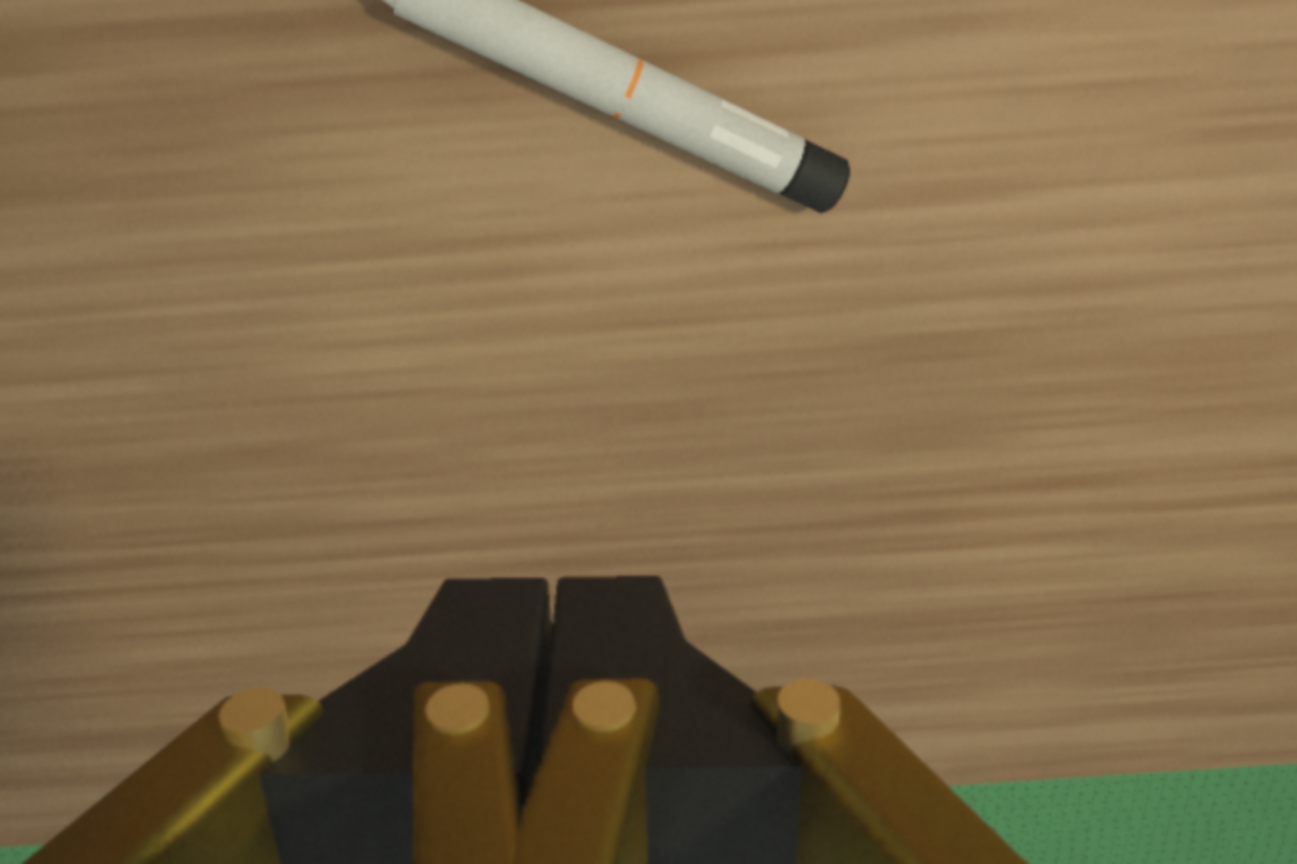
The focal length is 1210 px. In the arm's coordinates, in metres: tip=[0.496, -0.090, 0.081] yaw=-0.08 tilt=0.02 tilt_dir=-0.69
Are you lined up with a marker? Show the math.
Marker: pixel (591, 71)
Where the gripper would land: (592, 132)
Offset right in the image ≈ 0.001 m
Offset up in the image ≈ 0.015 m
Image right, in the arm's axes = (cos(yaw), sin(yaw)) = (cos(-0.08), sin(-0.08)) = (0.997, -0.080)
Image up, in the arm's axes = (-sin(yaw), cos(yaw)) = (0.080, 0.997)
Move = offset right * image right + offset up * image up = 0.001 * (0.997, -0.080) + 0.015 * (0.080, 0.997) = (0.002, 0.015) m
Goal = tip + move = (0.496, -0.090) + (0.002, 0.015) = (0.498, -0.075) m
Length of the move = sqrt(0.002^2 + 0.015^2) = 0.015 m
Lined up (within 0.02 m)? 0.015 < 0.02, so yes
